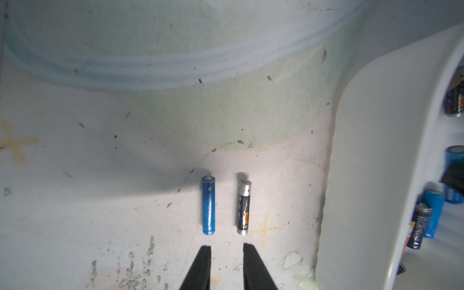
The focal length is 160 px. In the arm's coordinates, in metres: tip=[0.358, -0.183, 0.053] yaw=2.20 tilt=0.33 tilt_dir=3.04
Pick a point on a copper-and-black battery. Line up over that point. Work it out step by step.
Copper-and-black battery: pixel (245, 183)
Spot straight below the gripper: (216, 207)
Error right in the image ≈ 0.022 m
Error up in the image ≈ 0.020 m
Image right, in the arm's axes = (cos(yaw), sin(yaw)) = (cos(2.20), sin(2.20)) = (-0.589, 0.808)
Image up, in the arm's axes = (-sin(yaw), cos(yaw)) = (-0.808, -0.589)
Move = error right × image right + error up × image up = 0.022 × (-0.589, 0.808) + 0.020 × (-0.808, -0.589) = (-0.029, 0.006) m
New position = tip + move = (0.358, -0.183) + (-0.029, 0.006) = (0.329, -0.177) m
Length of the move = √((-0.029)² + 0.006²) = 0.030 m
Lined up before moving (within 0.02 m)? 0.030 ≥ 0.02, so no
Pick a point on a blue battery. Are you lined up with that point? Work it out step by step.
Blue battery: pixel (208, 180)
Spot straight below the gripper: (216, 207)
Error right in the image ≈ -0.007 m
Error up in the image ≈ 0.025 m
Image right, in the arm's axes = (cos(yaw), sin(yaw)) = (cos(2.20), sin(2.20)) = (-0.589, 0.808)
Image up, in the arm's axes = (-sin(yaw), cos(yaw)) = (-0.808, -0.589)
Move = error right × image right + error up × image up = -0.007 × (-0.589, 0.808) + 0.025 × (-0.808, -0.589) = (-0.016, -0.020) m
New position = tip + move = (0.358, -0.183) + (-0.016, -0.020) = (0.342, -0.203) m
Length of the move = √((-0.016)² + (-0.020)²) = 0.026 m
Lined up (within 0.02 m)? 0.026 ≥ 0.02, so no
